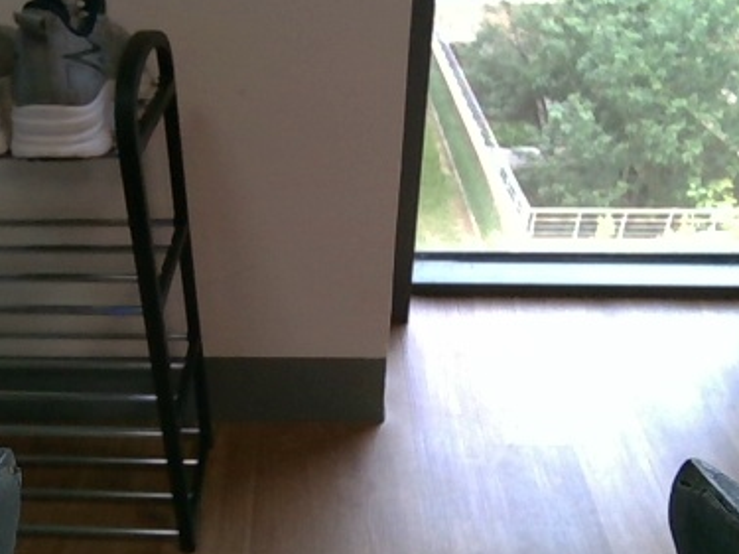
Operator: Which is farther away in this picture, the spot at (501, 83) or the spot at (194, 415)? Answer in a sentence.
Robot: Comparing how far the spot at (501, 83) and the spot at (194, 415) are from the camera, the farther is the spot at (501, 83).
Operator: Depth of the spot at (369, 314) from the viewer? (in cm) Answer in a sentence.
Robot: The spot at (369, 314) appears at a camera distance of 97.6 cm.
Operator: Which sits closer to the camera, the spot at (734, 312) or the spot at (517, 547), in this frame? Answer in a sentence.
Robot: In the depth comparison of the spot at (734, 312) and the spot at (517, 547), the closer one is the spot at (517, 547).
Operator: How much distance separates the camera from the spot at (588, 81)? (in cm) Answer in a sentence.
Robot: Looking through the camera, the spot at (588, 81) is about 132.8 cm away.
